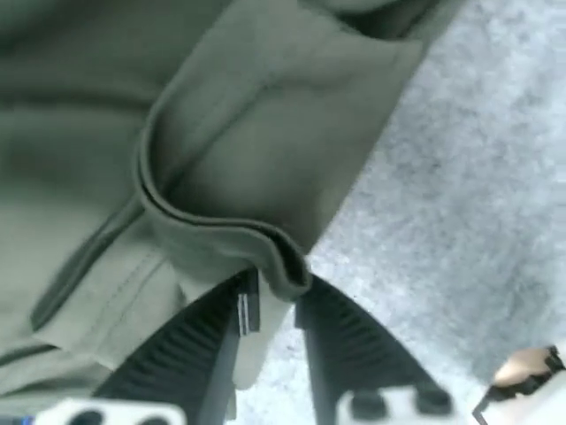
real distance pixel (x=531, y=331) to pixel (x=485, y=220)	0.07 metres.
straight-line distance pixel (x=166, y=299) to pixel (x=363, y=291)	0.08 metres.
viewer distance to pixel (x=166, y=299)	0.13 metres.
distance from camera to pixel (x=485, y=220)	0.15 metres.
